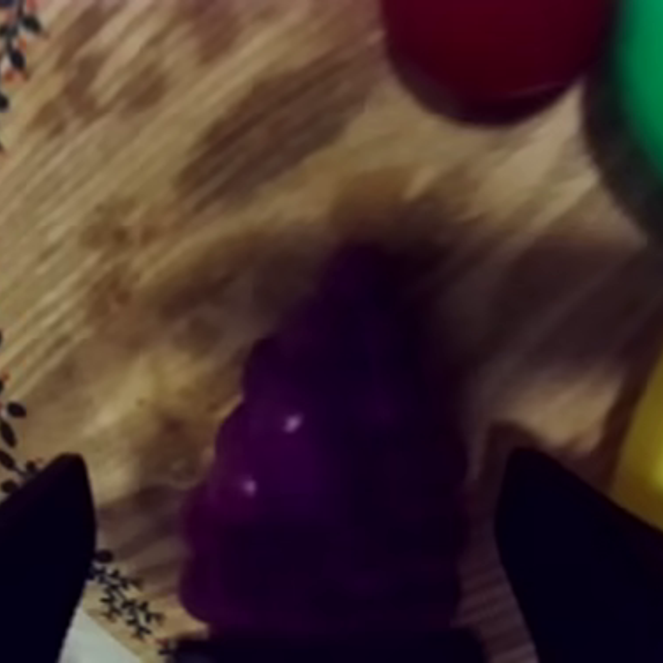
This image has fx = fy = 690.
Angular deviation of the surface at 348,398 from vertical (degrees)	57
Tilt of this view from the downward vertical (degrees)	18
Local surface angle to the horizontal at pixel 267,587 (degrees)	9
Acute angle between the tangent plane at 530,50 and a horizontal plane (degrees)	46
